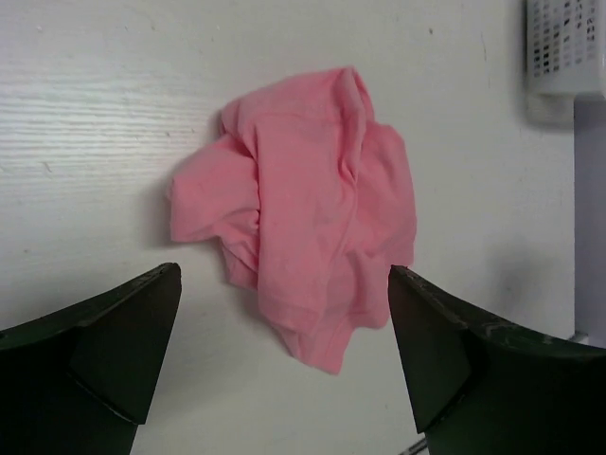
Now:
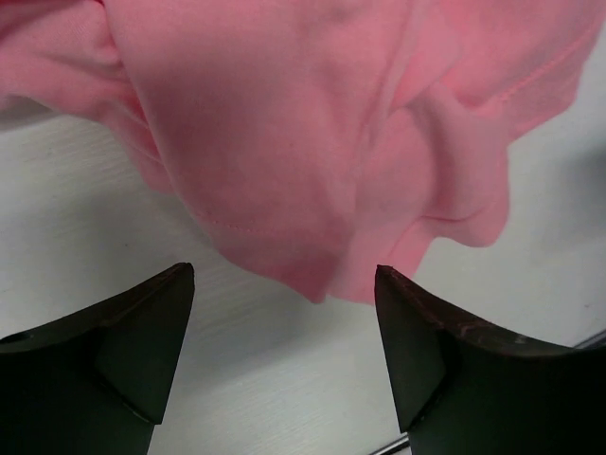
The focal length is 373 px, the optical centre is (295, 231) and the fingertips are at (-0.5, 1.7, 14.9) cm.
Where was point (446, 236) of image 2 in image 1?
[360, 326]
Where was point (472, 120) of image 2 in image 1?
[371, 263]
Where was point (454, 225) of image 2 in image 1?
[364, 315]
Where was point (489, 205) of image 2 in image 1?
[380, 303]
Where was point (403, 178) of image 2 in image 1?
[343, 287]
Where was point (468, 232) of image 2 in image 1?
[371, 319]
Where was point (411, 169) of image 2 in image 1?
[346, 282]
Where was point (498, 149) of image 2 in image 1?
[382, 276]
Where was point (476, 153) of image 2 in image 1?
[373, 276]
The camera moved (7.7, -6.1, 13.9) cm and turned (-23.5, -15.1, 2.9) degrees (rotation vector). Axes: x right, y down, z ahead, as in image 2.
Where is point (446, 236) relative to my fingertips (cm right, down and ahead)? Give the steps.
Same point in image 1: (360, 326)
Lens distortion: small
Without the rotation = (360, 326) rotated by (23.5, 15.1, -2.9) degrees = (469, 165)
Parallax in y = 165 − 236 = -71 px
Pixels from centre = 165 − 231 = -66 px
Depth = (focal length × move down − pixels from centre × move ahead) ÷ parallax = (373 × (-6.1) − (-66) × 13.9) ÷ (-71) = (-2275.3 − (-917.4)) ÷ (-71) = -1357.9 ÷ (-71) = 19.1 cm
Right of the camera = (x − centre x) × depth ÷ focal length = (446 − 295) × 19.1 ÷ 373 = 7.7 cm
Down from the camera = (y − centre y) × depth ÷ focal length = (236 − 231) × 19.1 ÷ 373 = 0.3 cm
Offset = (right, down, depth) − fingertips = (7.7, 0.3, 19.1) − (-0.5, 1.7, 14.9) = (8.2, -1.4, 4.2) cm
Between the fingers? no
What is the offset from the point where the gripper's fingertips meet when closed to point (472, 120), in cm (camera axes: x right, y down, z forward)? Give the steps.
Same point in image 1: (371, 263)
Lens distortion: small, but the point shifts too little to triangulate reliably
Estimated depth ≈ 13.0 cm
Right of the camera = (x − centre x) × depth ÷ focal length = (472 − 295) × 13.0 ÷ 373 = 6.2 cm
Down from the camera = (y − centre y) × depth ÷ focal length = (120 − 231) × 13.0 ÷ 373 = -3.9 cm
Offset = (right, down, depth) − fingertips = (6.2, -3.9, 13.0) − (-0.5, 1.7, 14.9) = (6.7, -5.6, -1.9) cm
Between the fingers? no
